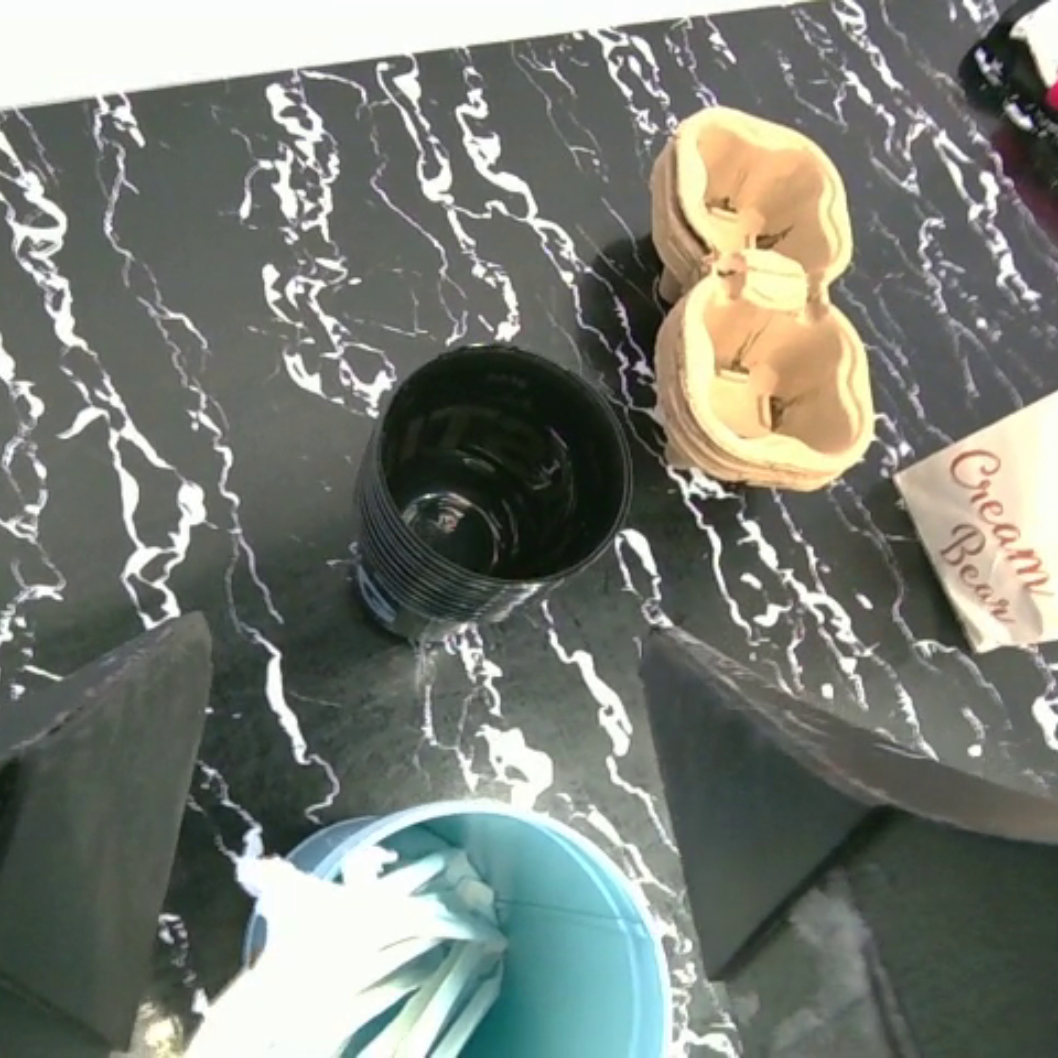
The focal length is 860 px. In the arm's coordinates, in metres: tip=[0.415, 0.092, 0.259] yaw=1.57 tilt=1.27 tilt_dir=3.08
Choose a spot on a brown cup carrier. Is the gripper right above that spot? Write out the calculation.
Brown cup carrier: at (759, 362)
Where the gripper would land: (314, 796)
Error right in the picture ≈ 0.223 m
Error up in the picture ≈ 0.231 m
Picture right, in the arm's axes = (cos(yaw), sin(yaw)) = (cos(1.57), sin(1.57)) = (0.001, 1.000)
Picture up, in the arm's axes = (-sin(yaw), cos(yaw)) = (-1.000, 0.001)
Move = error right * picture right + error up * picture up = 0.223 * (0.001, 1.000) + 0.231 * (-1.000, 0.001) = (-0.231, 0.223) m
Goal = tip + move = (0.415, 0.092) + (-0.231, 0.223) = (0.184, 0.315) m
Distance to move = sqrt((-0.231)^2 + 0.223^2) = 0.321 m
Lined up (within 0.02 m)? 0.321 >= 0.02, so no
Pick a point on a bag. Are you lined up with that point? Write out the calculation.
Bag: at (1028, 508)
Where the gripper would land: (314, 796)
Error right in the picture ≈ 0.340 m
Error up in the picture ≈ 0.142 m
Picture right, in the arm's axes = (cos(yaw), sin(yaw)) = (cos(1.57), sin(1.57)) = (0.001, 1.000)
Picture up, in the arm's axes = (-sin(yaw), cos(yaw)) = (-1.000, 0.001)
Move = error right * picture right + error up * picture up = 0.340 * (0.001, 1.000) + 0.142 * (-1.000, 0.001) = (-0.142, 0.340) m
Goal = tip + move = (0.415, 0.092) + (-0.142, 0.340) = (0.273, 0.432) m
Distance to move = sqrt((-0.142)^2 + 0.340^2) = 0.368 m
Lined up (within 0.02 m)? 0.368 >= 0.02, so no
